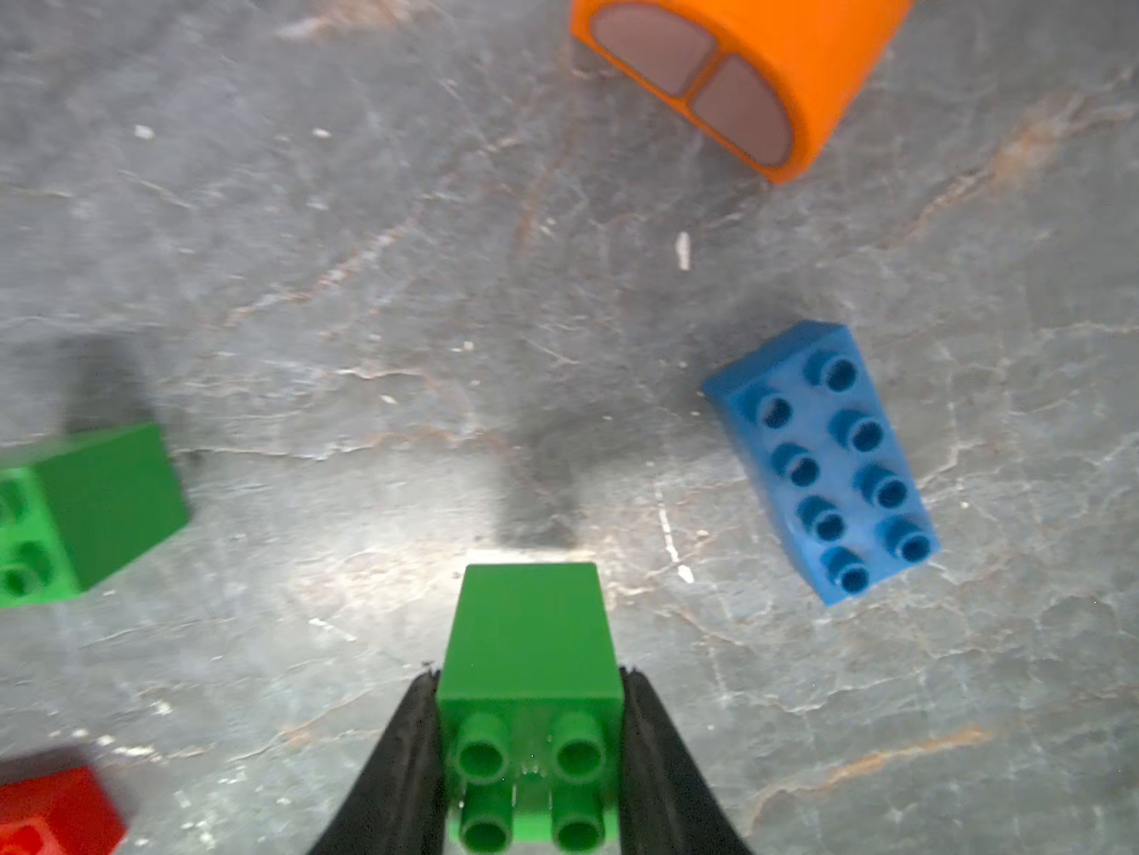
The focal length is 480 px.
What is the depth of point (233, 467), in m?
0.15
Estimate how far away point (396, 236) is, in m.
0.13
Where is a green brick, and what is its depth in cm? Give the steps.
Position in the image: (527, 696)
Edge pixels: (438, 707), (622, 707)
Span in pixels = 622 - 438 = 184 px
True span ≈ 3.1 cm
Distance = focal length * true span / span in pixels = 480 * 3.1 / 184 = 8.1 cm
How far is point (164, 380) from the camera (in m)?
0.14
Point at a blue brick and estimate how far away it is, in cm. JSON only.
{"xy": [798, 402], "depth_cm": 11.7}
